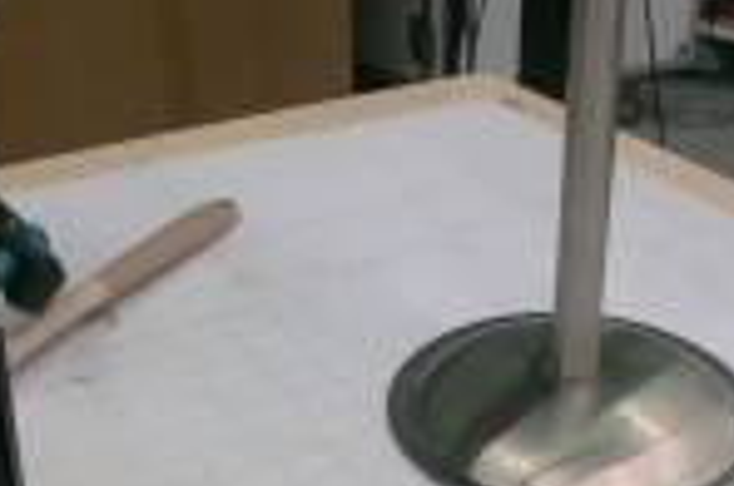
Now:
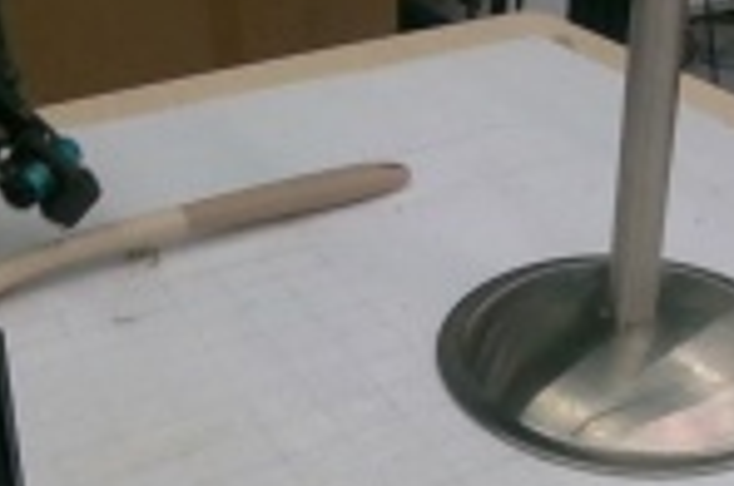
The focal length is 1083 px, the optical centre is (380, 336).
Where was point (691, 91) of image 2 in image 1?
[631, 151]
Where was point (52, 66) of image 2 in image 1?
[11, 125]
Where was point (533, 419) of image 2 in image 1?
[481, 473]
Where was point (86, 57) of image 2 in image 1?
[44, 113]
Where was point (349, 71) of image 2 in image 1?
[303, 133]
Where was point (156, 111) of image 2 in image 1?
[113, 171]
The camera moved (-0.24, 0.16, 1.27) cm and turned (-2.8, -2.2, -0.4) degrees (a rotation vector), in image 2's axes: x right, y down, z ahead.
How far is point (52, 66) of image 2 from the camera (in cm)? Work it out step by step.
Match in image 1: (11, 125)
Lens distortion: small
Corrected for the turn = (11, 125) rotated by (2.8, 2.2, 0.4) degrees = (55, 70)
Parallax in y = 70 - 66 = 4 px, too small to triangulate
Depth by eye ≈ 202.7 cm
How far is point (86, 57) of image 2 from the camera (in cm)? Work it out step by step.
Match in image 1: (44, 113)
Lens distortion: small
Corrected for the turn = (44, 113) rotated by (2.8, 2.2, 0.4) degrees = (87, 58)
Parallax in x = 87 - 86 = 1 px, too small to triangulate
Depth by eye ≈ 202.9 cm
